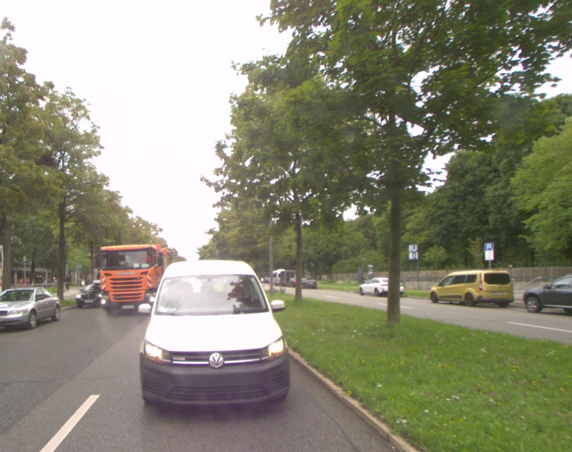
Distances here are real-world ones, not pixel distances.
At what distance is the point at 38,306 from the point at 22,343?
3.24 metres

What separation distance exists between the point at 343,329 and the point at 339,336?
1395 mm

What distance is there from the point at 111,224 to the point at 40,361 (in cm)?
1954

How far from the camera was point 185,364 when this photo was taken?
394 centimetres

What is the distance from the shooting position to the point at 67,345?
29.6 feet

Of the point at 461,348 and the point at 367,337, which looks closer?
the point at 461,348

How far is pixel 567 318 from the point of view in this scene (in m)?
17.2

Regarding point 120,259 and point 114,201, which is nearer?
point 120,259

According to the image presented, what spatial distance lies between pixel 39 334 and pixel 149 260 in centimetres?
626

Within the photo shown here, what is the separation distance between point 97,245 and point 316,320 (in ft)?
73.0

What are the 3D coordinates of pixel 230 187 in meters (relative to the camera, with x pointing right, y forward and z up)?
(-2.46, 16.69, 1.55)

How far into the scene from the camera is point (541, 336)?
38.6 feet

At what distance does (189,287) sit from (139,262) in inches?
457

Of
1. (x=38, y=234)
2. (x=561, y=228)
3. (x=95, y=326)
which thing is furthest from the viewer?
(x=38, y=234)

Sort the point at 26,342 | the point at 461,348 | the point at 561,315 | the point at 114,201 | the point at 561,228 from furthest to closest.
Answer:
the point at 561,228, the point at 114,201, the point at 561,315, the point at 26,342, the point at 461,348

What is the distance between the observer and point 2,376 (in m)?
6.02

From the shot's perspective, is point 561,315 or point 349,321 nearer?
point 349,321

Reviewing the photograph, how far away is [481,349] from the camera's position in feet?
26.9

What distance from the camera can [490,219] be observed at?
61.0m

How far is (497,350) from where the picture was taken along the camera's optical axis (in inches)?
322

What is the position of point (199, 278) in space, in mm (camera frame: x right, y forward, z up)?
(-1315, 5727, -777)

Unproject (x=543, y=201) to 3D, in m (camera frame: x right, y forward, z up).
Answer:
(18.24, 34.93, 1.38)

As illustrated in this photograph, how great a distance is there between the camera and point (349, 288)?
44.0 meters
